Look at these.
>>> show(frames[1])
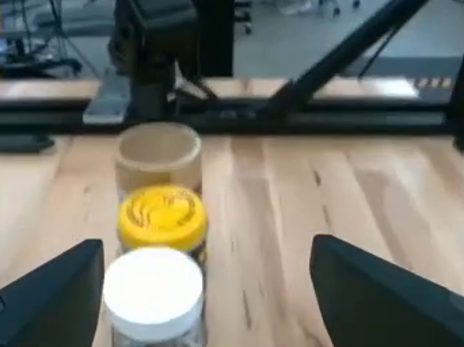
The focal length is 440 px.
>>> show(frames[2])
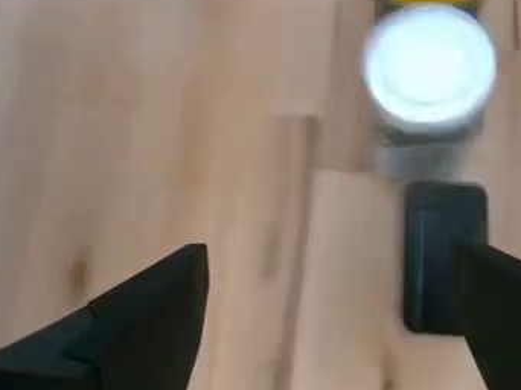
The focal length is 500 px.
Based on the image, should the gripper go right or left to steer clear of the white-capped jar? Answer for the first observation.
right
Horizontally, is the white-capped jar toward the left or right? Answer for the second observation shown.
right
